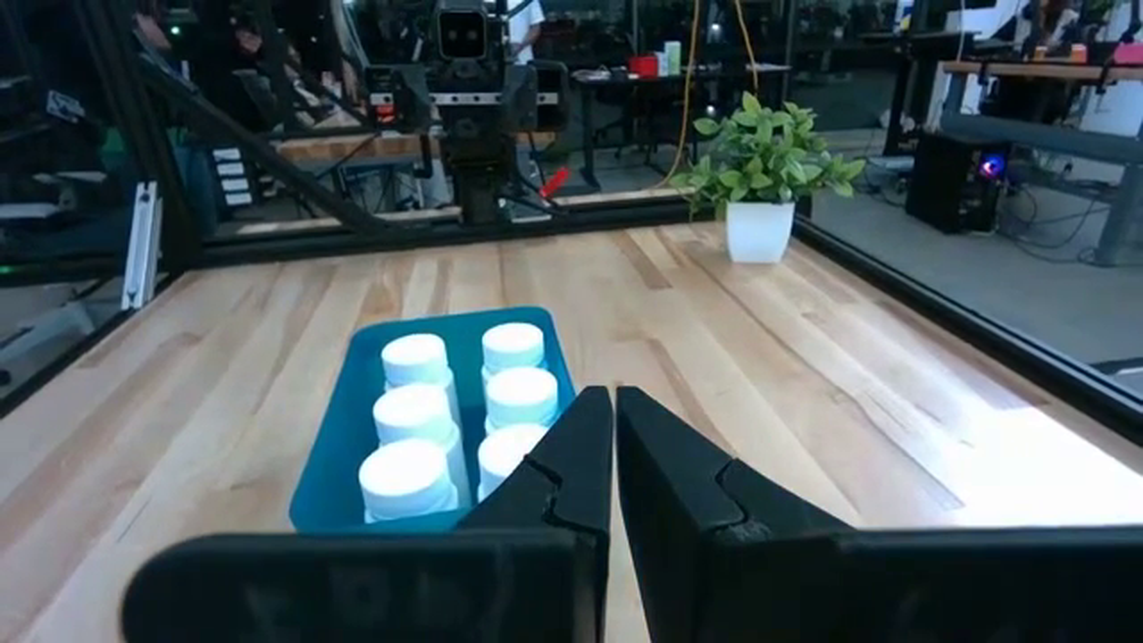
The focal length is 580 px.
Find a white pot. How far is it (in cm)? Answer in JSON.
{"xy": [759, 222], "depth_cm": 57.8}
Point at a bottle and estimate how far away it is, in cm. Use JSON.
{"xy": [402, 474], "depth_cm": 22.3}
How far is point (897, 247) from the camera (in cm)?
295.8
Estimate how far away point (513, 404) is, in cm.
27.0
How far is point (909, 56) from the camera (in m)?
3.425
